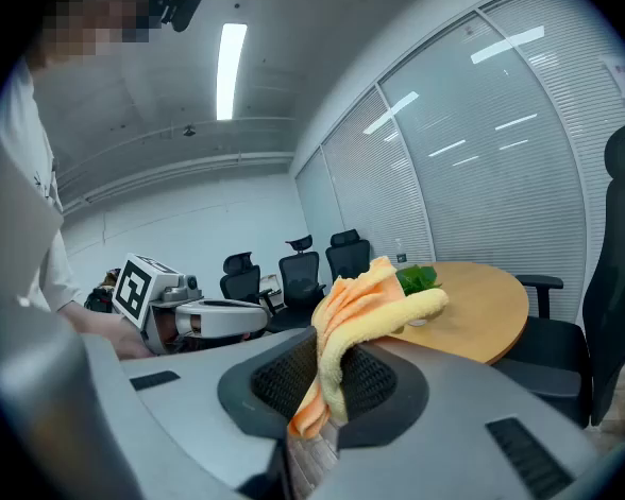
sensor-to-surface at (238,184) distance = 2.79 m
the surface at (276,106) depth = 2.35 m
which nearer the surface at (402,219) vs the surface at (205,130) = the surface at (402,219)
depth separation the surface at (383,143) to the surface at (317,229) = 1.51 m
camera range to the surface at (241,290) = 1.44 m
dist the surface at (317,229) to the surface at (383,143) = 1.72 m
